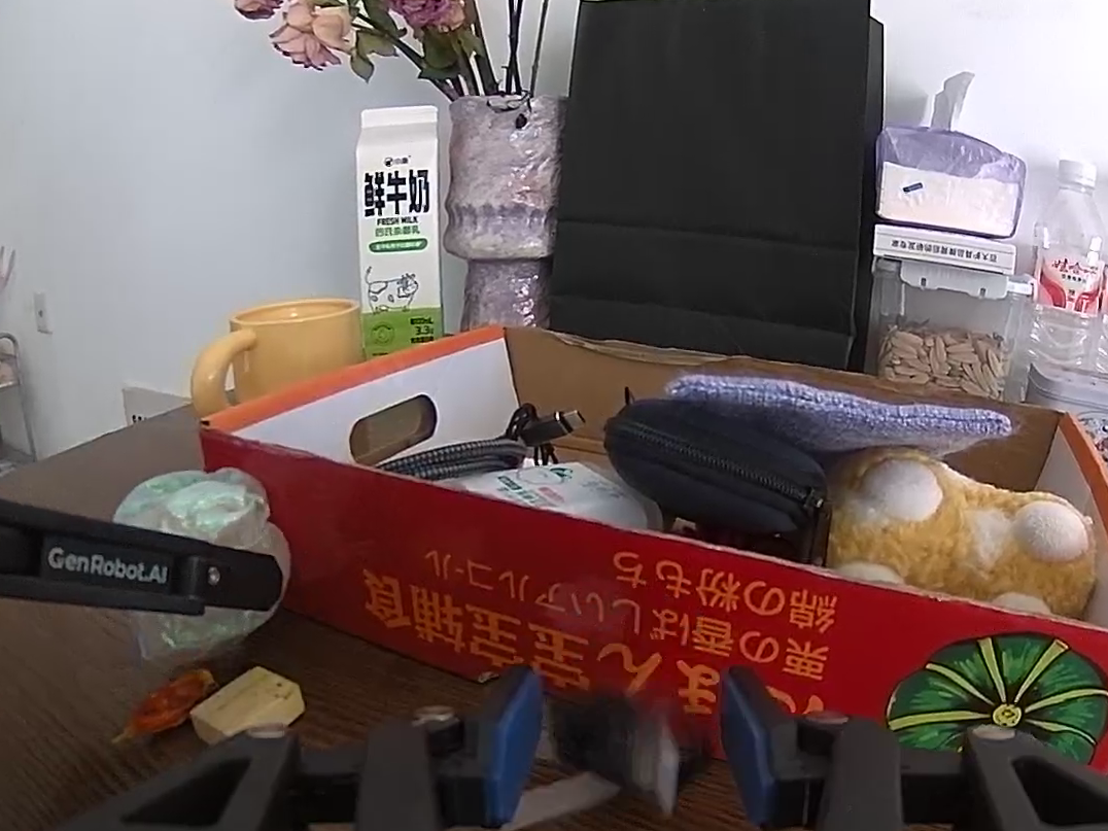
Question: From which side of the photo should a sideways-moving cover start so that the black pouch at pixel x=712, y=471 stays visible longer than the yellow plush, right or left?
Answer: Right

Question: If you stood facing the lens, would the black pouch be on your right compared to the yellow plush?
Answer: Yes

